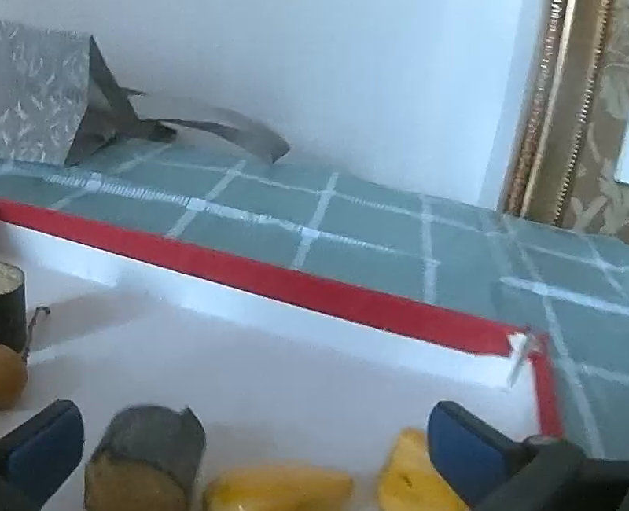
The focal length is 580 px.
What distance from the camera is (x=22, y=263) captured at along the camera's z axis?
1.037 ft

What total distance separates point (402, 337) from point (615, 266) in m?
0.335

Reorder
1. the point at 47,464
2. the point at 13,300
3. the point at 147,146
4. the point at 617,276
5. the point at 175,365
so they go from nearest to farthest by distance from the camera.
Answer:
the point at 47,464 < the point at 13,300 < the point at 175,365 < the point at 617,276 < the point at 147,146

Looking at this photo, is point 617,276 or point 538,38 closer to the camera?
point 617,276

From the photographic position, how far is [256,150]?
0.587 metres

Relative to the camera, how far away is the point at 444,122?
73.1 cm

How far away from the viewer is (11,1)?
723 millimetres

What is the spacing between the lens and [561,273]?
1.547ft

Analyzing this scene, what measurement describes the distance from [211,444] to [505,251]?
34.7 cm

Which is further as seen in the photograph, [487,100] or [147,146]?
[487,100]

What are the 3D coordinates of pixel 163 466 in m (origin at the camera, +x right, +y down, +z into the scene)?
(-0.045, 0.064, 0.166)

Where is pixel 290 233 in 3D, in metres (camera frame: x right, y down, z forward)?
(-0.018, -0.016, 0.436)

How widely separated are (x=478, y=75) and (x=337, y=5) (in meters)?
0.198

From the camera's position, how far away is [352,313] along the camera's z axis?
0.297m

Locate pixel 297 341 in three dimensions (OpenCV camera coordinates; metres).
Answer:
(-0.008, 0.044, 0.297)

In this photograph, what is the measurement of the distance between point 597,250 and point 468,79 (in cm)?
28.3

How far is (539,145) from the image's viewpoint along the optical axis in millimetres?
623

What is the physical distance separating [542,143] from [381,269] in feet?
1.080

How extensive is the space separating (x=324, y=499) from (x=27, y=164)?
1.376 feet

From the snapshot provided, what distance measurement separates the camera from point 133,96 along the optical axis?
1.844 feet

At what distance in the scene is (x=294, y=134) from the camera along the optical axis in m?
0.758

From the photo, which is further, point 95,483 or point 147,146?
point 147,146

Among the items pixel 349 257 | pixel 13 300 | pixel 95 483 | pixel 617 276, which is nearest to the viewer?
pixel 95 483
